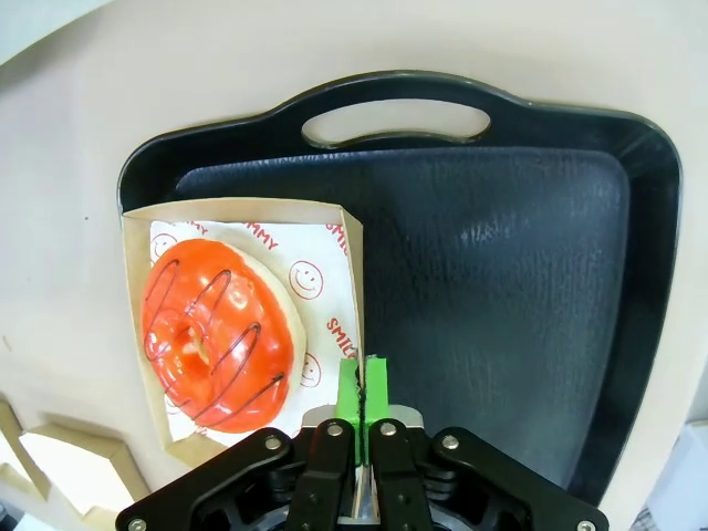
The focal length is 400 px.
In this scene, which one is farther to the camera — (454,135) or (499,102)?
(454,135)

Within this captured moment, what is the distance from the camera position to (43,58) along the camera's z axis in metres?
0.186

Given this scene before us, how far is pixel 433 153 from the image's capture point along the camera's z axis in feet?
0.603

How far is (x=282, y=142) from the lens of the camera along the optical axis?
7.06 inches

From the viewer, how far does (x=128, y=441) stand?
0.284 meters

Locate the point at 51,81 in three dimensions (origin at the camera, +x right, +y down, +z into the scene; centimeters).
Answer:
(-20.5, -13.0, 19.1)

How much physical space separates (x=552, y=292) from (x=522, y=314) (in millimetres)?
20

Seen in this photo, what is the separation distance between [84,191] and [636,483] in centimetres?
47.3

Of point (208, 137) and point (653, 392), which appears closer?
point (208, 137)

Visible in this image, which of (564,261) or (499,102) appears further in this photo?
(564,261)

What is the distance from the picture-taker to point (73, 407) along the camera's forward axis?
282mm

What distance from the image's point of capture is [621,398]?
200 mm

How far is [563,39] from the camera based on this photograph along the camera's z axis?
159 mm

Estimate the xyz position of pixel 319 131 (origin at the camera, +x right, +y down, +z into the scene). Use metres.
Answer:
(-0.017, -0.067, 0.181)

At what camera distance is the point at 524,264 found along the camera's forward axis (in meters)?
0.196

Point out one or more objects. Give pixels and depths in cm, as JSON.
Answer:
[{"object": "red donut", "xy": [217, 331], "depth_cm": 15.4}, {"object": "tray", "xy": [497, 277], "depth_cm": 19.9}, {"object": "box", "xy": [221, 210], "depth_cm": 16.6}]

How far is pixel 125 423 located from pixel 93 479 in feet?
0.306

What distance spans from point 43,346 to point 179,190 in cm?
20.8
